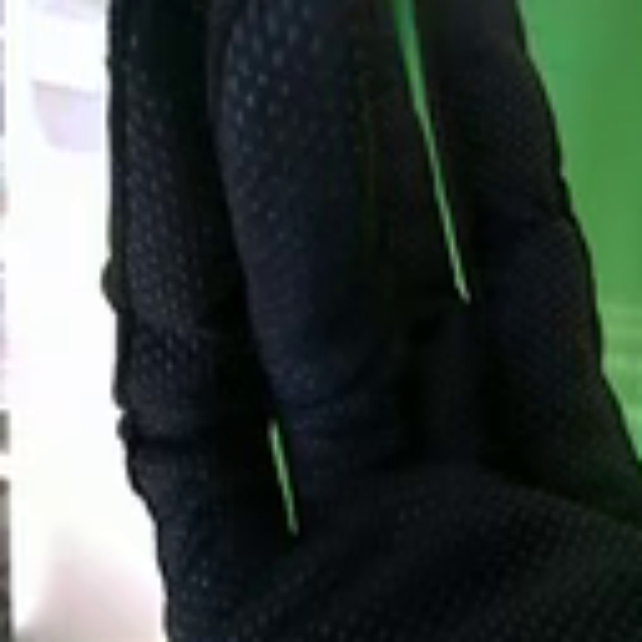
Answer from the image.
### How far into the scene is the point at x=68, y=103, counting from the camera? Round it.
115 in.

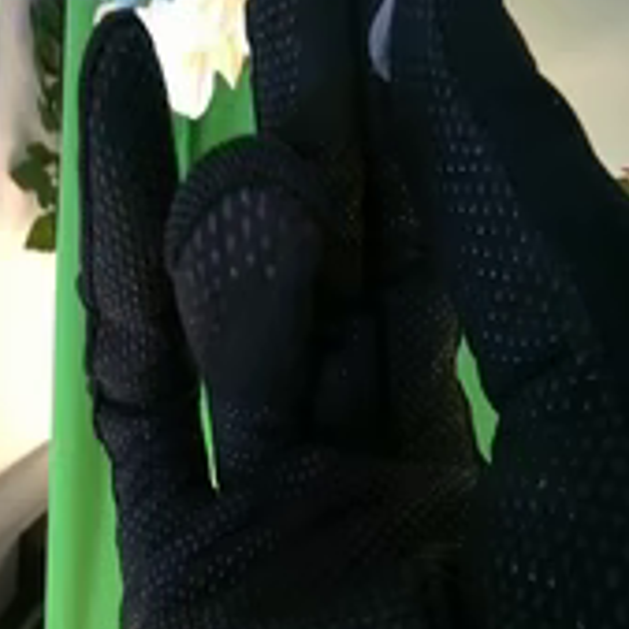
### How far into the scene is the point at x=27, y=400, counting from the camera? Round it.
120 in.

